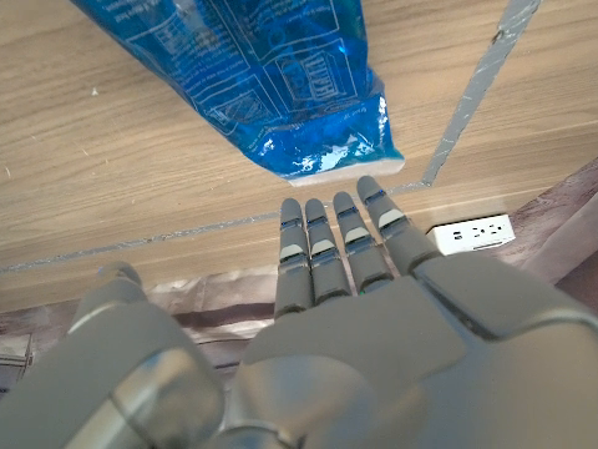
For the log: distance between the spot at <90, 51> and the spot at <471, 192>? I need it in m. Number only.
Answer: 0.42
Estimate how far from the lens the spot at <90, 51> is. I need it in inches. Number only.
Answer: 6
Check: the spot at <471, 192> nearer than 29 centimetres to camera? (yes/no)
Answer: No.
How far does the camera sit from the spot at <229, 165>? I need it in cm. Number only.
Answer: 25
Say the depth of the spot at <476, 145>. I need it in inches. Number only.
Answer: 11
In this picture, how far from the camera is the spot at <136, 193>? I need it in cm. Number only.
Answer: 28
